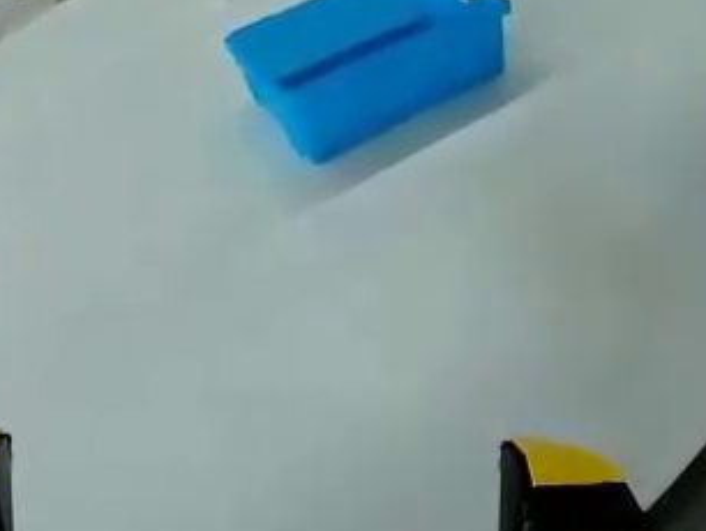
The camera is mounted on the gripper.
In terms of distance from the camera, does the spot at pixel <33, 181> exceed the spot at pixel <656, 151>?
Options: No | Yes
Yes

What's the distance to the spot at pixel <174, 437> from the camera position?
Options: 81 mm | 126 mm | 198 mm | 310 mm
198 mm

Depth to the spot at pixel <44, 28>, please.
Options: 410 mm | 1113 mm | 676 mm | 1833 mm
676 mm

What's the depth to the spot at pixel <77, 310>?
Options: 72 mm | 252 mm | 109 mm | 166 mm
252 mm

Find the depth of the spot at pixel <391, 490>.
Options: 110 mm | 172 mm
172 mm

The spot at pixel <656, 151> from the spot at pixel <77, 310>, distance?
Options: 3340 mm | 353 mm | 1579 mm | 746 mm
353 mm

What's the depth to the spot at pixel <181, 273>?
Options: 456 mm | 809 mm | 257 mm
257 mm

